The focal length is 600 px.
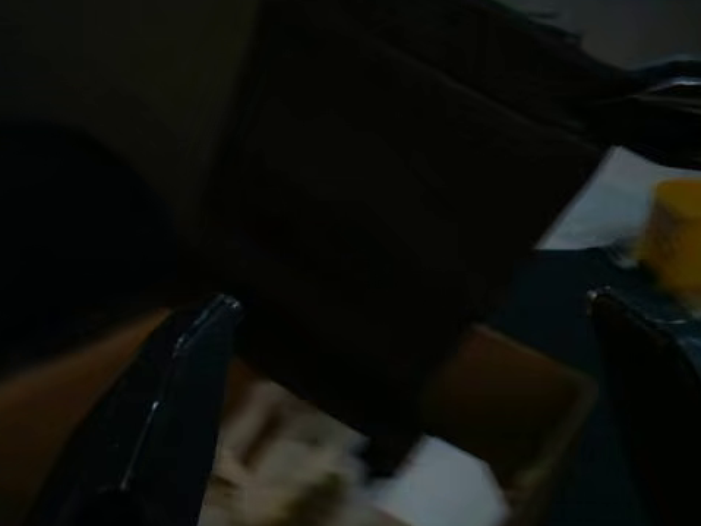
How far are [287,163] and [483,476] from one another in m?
0.357

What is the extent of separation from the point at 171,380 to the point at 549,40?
0.552 feet

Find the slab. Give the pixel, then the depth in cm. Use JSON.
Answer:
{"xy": [392, 192], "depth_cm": 25.5}

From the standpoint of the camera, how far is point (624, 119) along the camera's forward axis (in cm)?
18.8

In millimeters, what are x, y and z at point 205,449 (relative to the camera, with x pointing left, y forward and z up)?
(21, 90, -27)

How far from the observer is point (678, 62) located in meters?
0.180

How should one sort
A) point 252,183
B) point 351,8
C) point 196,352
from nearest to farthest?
point 196,352, point 351,8, point 252,183

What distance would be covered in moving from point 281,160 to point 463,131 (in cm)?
8.8

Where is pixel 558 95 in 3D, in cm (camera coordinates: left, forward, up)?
(-7.1, 19.7, 5.7)

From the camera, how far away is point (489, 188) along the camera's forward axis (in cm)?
23.3

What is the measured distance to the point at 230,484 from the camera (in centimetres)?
47.3

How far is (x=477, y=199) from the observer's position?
0.239 metres

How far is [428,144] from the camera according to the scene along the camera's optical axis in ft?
0.767

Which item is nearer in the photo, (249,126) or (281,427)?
(249,126)

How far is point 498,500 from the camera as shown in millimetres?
487

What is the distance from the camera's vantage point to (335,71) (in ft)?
0.765

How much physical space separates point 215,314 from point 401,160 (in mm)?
163

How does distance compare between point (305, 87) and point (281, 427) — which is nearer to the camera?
point (305, 87)
